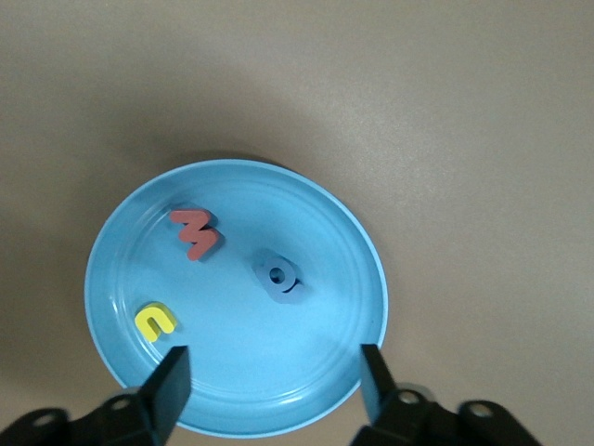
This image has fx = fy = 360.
Prompt: From this photo, how wide is the yellow letter at pixel 155,321 in inches? Reply in plain English.
Response: It's about 1.0 in across.

Prompt: Give the 3D distance separating the sky blue plate at pixel 325,232 and the blue-grey letter at pixel 276,277. I need it in inches. Reply in plain English.
Response: Estimated: 1.8 in.

Prompt: For the log: distance between the red letter at pixel 194,234 and the yellow letter at pixel 155,321 in inches? Reply in plain English.
Response: I get 2.9 in.

